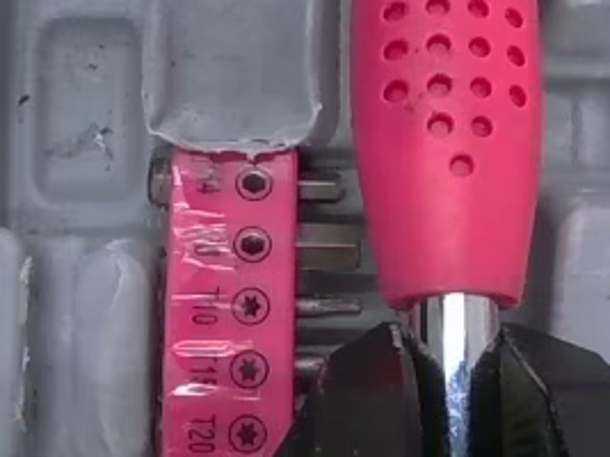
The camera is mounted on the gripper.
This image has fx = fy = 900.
Along the camera's viewing axis, the spot at pixel (464, 213) is 9.7 cm out.
The spot at pixel (423, 115) appears at a camera distance of 9.9 cm.
The distance of the spot at pixel (496, 252) from the spot at pixel (590, 307) is about 1.9 cm.
The Euclidean distance from the spot at pixel (442, 236) to the spot at pixel (464, 213) measures 0.4 cm.
The spot at pixel (44, 206) and the spot at pixel (464, 263) are 6.1 cm apart.
The range from the camera to the spot at pixel (496, 252) is 9.8 cm.
In terms of distance to the camera, between the spot at pixel (44, 206) and the spot at pixel (464, 263) the larger belongs to the spot at pixel (44, 206).
